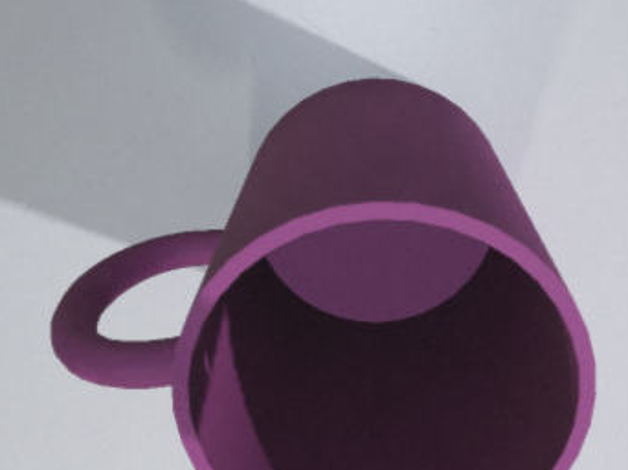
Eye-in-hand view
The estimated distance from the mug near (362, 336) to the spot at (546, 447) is 10 cm.
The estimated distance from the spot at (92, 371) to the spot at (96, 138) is 10 cm.
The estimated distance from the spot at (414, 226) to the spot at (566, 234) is 5 cm.
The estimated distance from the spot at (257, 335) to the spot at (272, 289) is 3 cm.
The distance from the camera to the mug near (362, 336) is 25 cm.
